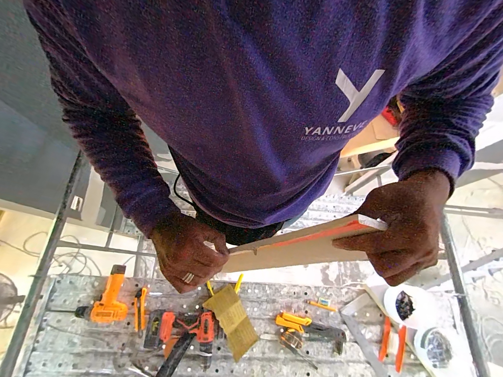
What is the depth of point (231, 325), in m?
0.818
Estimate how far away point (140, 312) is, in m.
0.842
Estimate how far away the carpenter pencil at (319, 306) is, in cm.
89.1
